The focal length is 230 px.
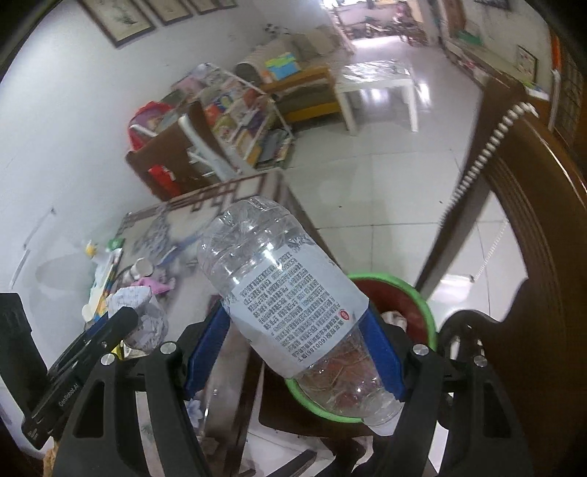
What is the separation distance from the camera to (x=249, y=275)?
10.1cm

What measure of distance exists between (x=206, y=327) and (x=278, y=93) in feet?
6.550

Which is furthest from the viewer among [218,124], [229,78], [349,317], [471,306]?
[229,78]

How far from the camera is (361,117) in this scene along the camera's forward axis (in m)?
1.660

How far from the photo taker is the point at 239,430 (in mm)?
287

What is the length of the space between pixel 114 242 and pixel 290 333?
1.006m

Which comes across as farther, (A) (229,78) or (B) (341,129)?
(B) (341,129)

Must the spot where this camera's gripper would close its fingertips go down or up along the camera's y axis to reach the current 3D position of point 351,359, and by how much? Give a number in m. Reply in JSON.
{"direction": "down", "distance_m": 0.019}

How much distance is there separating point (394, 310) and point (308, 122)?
2005 mm

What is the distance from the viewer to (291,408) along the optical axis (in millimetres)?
495

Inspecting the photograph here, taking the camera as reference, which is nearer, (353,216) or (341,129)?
(353,216)

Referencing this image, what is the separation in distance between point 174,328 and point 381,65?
2.030 metres

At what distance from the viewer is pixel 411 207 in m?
1.096

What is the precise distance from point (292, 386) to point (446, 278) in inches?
14.62

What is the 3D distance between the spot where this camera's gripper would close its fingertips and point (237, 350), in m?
0.240

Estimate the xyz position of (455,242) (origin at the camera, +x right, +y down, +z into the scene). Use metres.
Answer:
(0.218, -0.007, 0.246)

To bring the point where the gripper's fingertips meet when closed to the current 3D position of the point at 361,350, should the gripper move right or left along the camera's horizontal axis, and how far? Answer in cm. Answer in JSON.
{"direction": "right", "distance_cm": 3.4}

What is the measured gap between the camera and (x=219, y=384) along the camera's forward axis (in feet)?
0.936

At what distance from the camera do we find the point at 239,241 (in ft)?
0.346

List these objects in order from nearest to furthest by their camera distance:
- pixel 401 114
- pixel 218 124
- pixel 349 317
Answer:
pixel 349 317 → pixel 218 124 → pixel 401 114

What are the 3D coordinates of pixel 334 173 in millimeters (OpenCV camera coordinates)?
(272, -506, 1449)

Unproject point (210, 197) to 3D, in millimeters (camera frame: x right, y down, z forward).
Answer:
(-205, -124, 523)

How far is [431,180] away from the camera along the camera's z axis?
1.111 meters

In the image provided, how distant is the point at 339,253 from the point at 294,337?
1091 mm

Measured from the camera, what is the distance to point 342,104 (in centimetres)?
135.8

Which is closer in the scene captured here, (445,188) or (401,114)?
(445,188)

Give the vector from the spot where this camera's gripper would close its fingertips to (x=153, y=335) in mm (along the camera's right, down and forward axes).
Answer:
(-123, 40, 29)
